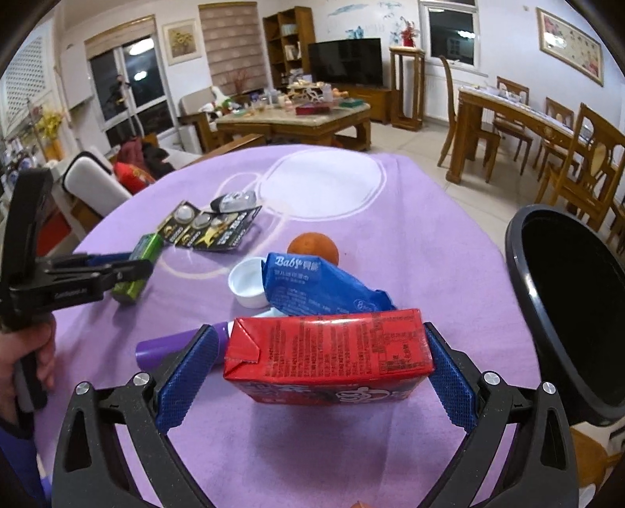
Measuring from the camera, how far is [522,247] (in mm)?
160

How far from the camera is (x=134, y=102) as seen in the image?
2052 millimetres

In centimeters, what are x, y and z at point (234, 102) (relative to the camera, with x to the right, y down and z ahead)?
(-100.9, -197.9, 260.9)

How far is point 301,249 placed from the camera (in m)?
0.160

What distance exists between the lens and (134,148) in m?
1.010

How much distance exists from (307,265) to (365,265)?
7.6 cm

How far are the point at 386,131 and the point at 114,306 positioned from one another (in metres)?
2.970

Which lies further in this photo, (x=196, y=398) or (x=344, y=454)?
(x=196, y=398)

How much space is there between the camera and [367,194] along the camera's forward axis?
0.820ft

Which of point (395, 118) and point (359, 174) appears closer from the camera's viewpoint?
point (359, 174)

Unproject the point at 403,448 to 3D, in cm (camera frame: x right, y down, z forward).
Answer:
(4.7, 9.8, 8.8)

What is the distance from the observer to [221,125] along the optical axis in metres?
2.061

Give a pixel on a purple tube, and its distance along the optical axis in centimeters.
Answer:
(168, 345), 12.2 centimeters

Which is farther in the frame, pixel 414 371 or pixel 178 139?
pixel 178 139

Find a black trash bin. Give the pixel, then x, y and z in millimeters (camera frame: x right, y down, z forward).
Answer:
[515, 275], at (167, 16, 148)

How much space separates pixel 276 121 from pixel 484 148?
2.305 m

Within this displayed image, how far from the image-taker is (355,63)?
8.165 feet

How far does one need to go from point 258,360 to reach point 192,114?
3.299 metres

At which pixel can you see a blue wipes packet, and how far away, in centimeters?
[313,286], 12.3 centimeters

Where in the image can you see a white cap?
[246, 284]

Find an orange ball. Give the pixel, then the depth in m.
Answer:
(313, 245), 0.161 m

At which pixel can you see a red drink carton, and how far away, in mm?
[329,349], 94 mm

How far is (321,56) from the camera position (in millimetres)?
2678
